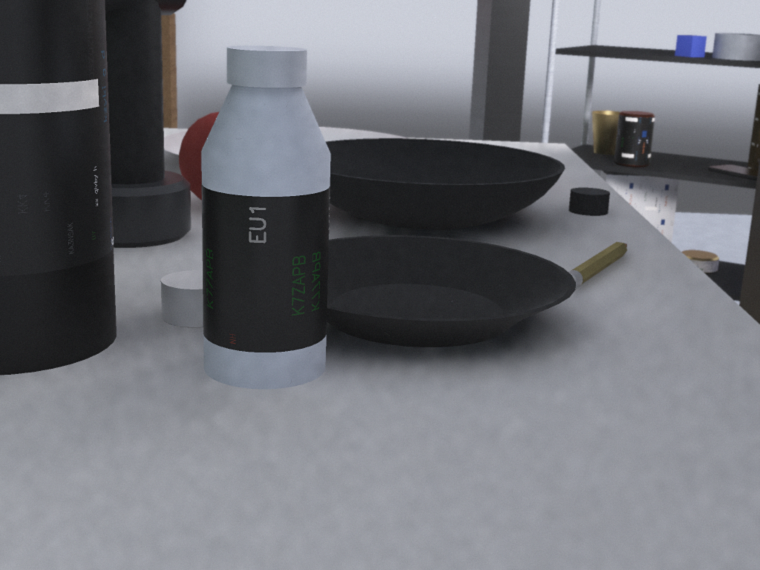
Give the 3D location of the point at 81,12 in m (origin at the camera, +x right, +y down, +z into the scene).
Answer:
(-0.112, -0.103, 0.389)

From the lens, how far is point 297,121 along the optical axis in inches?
14.99

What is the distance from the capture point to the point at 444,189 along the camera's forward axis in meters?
0.611

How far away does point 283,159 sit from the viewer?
1.231ft

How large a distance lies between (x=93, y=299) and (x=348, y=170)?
35.8cm

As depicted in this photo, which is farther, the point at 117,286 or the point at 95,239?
the point at 117,286

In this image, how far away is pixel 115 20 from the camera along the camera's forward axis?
0.571 meters

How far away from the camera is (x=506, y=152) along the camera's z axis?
29.90 inches

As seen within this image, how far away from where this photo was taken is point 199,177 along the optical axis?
0.680m

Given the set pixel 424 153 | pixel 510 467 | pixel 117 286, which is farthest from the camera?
pixel 424 153

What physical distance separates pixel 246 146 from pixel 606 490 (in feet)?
0.568

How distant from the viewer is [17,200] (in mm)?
386

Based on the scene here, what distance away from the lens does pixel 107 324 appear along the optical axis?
0.433 metres

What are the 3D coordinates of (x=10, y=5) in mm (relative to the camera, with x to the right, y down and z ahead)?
(-131, -99, 367)

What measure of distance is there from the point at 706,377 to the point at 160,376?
22.3 cm

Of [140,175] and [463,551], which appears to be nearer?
[463,551]

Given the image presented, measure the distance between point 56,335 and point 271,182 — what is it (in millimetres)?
110
